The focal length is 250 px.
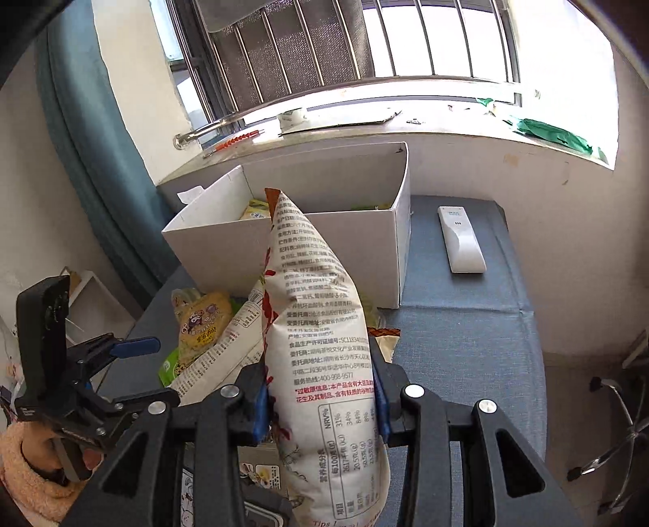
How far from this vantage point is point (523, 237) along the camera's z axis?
0.381 metres

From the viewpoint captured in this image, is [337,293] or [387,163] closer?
[337,293]

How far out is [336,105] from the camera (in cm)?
78.5

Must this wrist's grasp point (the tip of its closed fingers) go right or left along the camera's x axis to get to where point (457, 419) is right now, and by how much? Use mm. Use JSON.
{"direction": "right", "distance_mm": 44}

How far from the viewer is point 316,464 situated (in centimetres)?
6.7

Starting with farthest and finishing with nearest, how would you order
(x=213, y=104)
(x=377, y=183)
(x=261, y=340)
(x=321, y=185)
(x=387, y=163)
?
(x=213, y=104), (x=321, y=185), (x=377, y=183), (x=387, y=163), (x=261, y=340)

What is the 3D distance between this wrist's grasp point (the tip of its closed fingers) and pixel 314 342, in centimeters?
4.7

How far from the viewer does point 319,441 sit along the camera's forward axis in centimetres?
7.0

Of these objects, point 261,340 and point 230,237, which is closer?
point 261,340

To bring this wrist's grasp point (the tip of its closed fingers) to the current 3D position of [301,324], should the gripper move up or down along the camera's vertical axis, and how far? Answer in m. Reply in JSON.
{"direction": "up", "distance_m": 0.021}

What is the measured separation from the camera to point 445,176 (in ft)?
1.229

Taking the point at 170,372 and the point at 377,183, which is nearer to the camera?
the point at 170,372

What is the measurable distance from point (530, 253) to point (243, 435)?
59.4 cm

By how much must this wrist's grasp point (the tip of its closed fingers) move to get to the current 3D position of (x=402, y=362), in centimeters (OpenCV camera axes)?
(7.6, 4.0, 8.5)

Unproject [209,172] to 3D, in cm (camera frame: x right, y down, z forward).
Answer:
(-27.2, -26.8, 53.4)

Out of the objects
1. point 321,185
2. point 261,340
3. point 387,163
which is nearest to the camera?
point 261,340

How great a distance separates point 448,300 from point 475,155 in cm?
27.5

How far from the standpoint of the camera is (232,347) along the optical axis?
209 mm

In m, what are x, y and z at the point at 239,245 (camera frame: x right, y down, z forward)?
(-0.084, -0.037, 0.249)

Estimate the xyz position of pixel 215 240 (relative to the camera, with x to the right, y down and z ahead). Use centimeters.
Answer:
(-11.3, -4.4, 25.4)

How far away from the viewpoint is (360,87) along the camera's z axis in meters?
0.671

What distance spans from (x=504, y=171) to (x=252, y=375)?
0.475 metres

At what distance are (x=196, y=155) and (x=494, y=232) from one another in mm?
973

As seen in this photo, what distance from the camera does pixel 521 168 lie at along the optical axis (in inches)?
11.70

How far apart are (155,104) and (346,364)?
984 millimetres

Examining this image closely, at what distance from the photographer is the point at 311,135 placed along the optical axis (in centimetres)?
46.1

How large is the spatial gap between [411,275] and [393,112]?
44.9 centimetres
